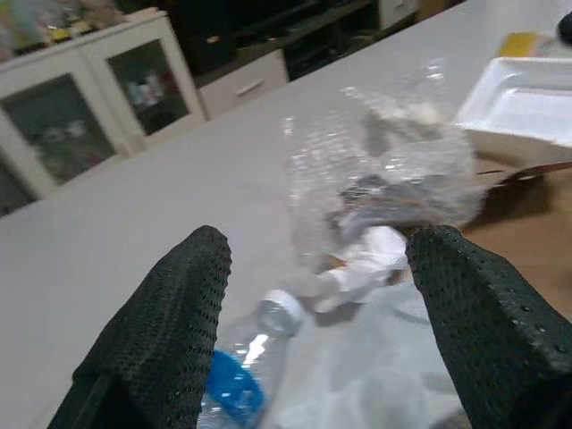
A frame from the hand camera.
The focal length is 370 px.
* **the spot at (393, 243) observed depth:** 24.5 cm
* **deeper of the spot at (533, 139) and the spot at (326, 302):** The spot at (533, 139)
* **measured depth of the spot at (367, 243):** 24.4 cm
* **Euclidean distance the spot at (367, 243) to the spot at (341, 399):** 9.8 cm
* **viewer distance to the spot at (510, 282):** 6.8 cm
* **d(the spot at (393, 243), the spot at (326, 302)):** 6.0 cm
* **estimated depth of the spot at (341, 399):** 19.1 cm
